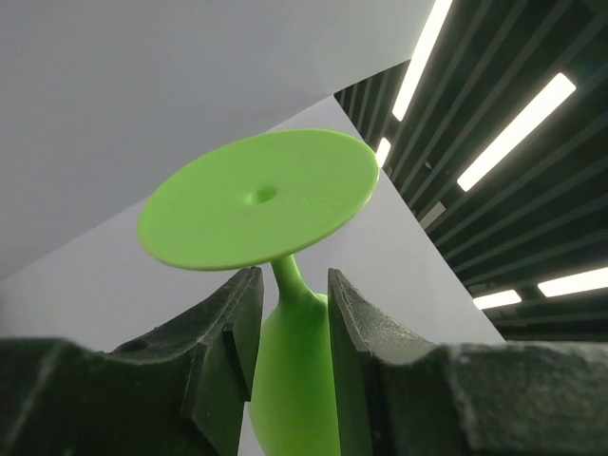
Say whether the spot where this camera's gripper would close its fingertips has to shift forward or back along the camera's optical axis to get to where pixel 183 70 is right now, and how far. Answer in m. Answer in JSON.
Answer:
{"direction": "forward", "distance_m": 0.484}

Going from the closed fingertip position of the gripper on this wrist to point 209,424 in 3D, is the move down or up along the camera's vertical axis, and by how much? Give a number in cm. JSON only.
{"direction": "down", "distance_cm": 1.8}

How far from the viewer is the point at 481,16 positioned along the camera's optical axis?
176.2 cm

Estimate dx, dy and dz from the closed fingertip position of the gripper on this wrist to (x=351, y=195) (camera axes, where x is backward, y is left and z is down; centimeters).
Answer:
(2.4, -1.9, -2.8)

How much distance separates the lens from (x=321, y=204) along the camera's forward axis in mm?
127

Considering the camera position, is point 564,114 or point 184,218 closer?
point 184,218

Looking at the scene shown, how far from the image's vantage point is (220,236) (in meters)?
0.127

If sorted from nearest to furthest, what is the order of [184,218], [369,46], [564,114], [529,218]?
[184,218] < [369,46] < [564,114] < [529,218]

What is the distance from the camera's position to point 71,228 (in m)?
0.842

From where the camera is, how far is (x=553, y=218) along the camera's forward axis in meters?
2.098

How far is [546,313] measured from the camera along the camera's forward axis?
2.657 m

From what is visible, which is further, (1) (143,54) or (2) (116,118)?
(2) (116,118)

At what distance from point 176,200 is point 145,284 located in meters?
0.779

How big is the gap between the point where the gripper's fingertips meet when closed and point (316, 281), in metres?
0.727

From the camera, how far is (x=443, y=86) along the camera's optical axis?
223.0 cm

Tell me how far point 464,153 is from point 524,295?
1.193 m

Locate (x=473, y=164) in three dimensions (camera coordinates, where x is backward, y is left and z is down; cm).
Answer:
(-235.7, -105.4, -42.6)

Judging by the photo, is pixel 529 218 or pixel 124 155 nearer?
pixel 124 155

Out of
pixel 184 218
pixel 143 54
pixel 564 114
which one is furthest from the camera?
pixel 564 114

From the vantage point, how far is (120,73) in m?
0.577

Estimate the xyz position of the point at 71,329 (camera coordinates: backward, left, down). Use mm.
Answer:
(-820, 527, 217)

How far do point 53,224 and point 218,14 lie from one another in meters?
0.568

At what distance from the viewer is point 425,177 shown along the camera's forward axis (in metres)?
2.972

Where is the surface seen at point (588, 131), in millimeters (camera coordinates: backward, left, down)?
(-1619, -1236, -441)

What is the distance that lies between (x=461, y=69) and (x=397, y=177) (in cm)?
136.2

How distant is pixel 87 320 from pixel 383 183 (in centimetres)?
76.0

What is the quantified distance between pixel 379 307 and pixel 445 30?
1.804 meters
